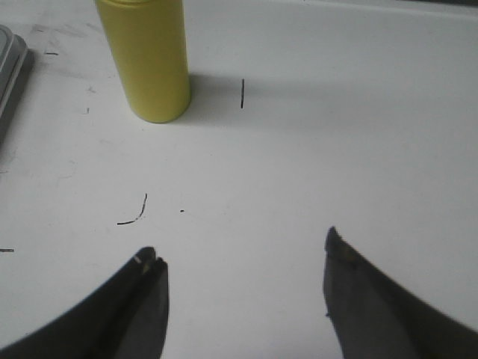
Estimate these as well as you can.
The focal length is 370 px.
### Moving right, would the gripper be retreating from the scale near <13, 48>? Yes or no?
yes

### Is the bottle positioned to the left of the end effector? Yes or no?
yes

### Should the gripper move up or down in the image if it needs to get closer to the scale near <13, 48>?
up

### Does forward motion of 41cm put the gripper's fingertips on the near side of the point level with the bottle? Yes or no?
no

